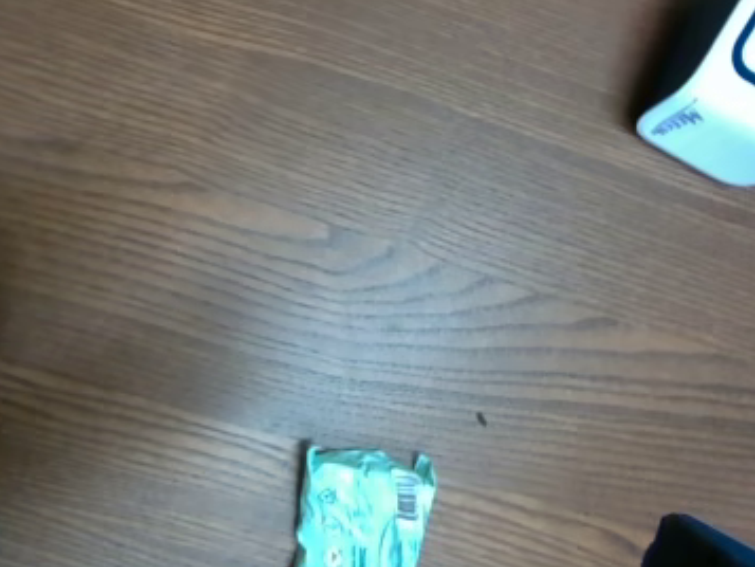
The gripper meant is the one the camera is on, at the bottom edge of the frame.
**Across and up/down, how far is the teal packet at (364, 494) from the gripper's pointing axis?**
3.0 centimeters right; 18.4 centimeters down

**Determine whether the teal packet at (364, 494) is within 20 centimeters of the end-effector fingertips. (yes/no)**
no

